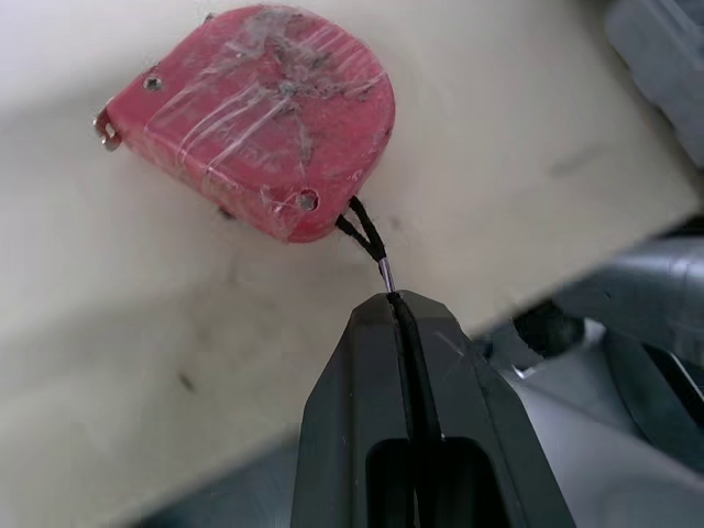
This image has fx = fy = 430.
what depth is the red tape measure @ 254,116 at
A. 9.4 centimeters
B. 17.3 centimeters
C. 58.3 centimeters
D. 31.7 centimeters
A

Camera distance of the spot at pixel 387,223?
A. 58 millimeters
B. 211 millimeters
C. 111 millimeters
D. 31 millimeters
C

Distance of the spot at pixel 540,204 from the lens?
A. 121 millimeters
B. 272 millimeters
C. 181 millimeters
A

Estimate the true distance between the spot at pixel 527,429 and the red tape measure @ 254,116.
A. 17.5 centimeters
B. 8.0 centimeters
B

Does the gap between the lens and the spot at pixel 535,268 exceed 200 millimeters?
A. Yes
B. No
B

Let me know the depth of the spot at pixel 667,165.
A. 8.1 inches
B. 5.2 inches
B

